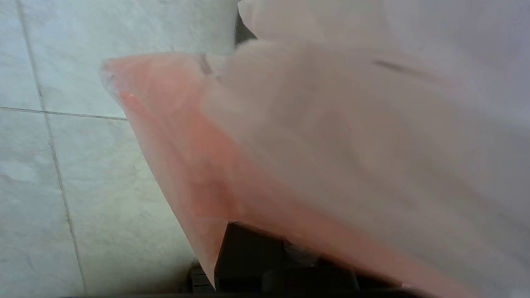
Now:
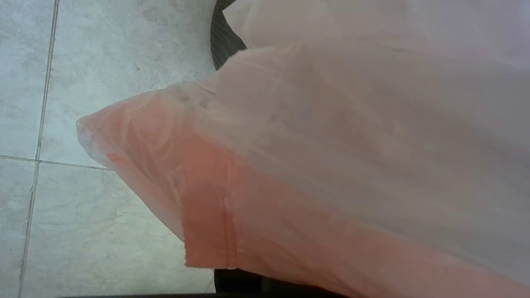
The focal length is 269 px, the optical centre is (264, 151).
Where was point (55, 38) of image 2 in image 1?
out of view
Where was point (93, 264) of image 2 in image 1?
[130, 222]
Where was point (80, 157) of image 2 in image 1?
[82, 106]
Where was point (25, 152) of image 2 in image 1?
[30, 103]
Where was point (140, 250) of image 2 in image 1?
[170, 208]
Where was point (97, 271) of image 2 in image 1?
[136, 230]
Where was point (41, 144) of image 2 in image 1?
[42, 93]
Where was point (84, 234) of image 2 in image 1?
[112, 190]
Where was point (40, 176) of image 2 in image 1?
[53, 129]
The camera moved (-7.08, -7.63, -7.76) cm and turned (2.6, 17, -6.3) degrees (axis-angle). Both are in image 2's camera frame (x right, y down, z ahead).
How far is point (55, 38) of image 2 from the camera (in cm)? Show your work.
In image 1: out of view, so can't triangulate
Estimated depth ≈ 25.2 cm
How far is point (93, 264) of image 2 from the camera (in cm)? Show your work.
In image 1: (130, 222)
Lens distortion: small
Without the rotation = (130, 222) rotated by (-2.6, -17, 6.3) degrees = (-5, 230)
Parallax in x = -5 - 93 = -98 px
Pixels from centre = -5 - 264 = -269 px
Depth = (focal length · move right - pixels from centre · move ahead) / parallax = (269 · (-7.08) - (-269) · (-7.76)) / (-98) = (-1904.52 - 2087.44) / (-98) = -3991.96 / (-98) = 40.7 cm
